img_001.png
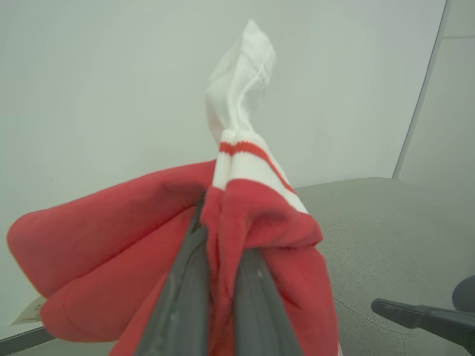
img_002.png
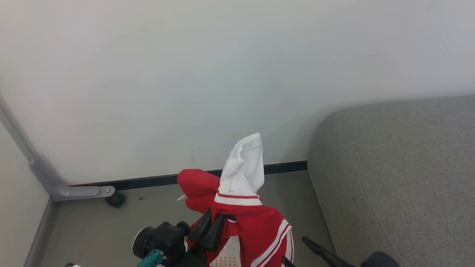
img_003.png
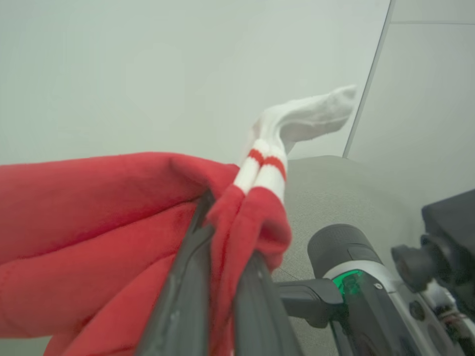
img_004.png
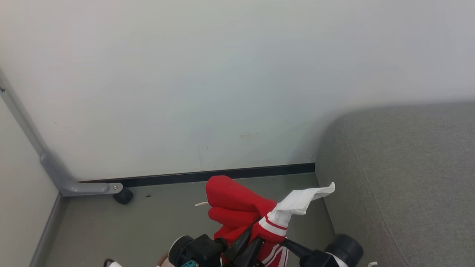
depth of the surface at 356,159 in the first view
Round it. 1.15 m.
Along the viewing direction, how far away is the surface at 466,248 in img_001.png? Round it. 0.64 m.
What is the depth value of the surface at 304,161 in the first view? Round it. 0.92 m.
